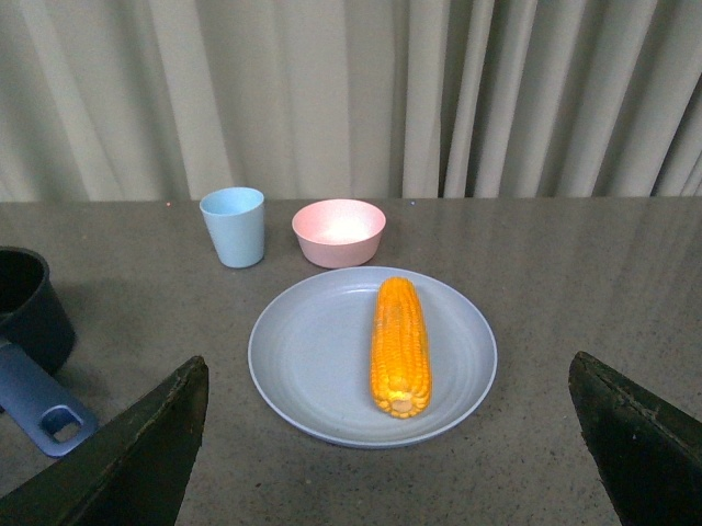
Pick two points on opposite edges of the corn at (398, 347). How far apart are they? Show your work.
True span: about 4.9 cm
Edges: (371, 347), (428, 347)
Span in the image = 428 - 371 = 57 px
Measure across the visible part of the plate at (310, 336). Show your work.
True span: about 21.6 cm
Edges: (248, 357), (496, 357)
Span in the image = 496 - 248 = 248 px
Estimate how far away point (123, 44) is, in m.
0.595
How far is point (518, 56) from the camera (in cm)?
57.9
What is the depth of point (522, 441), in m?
0.342
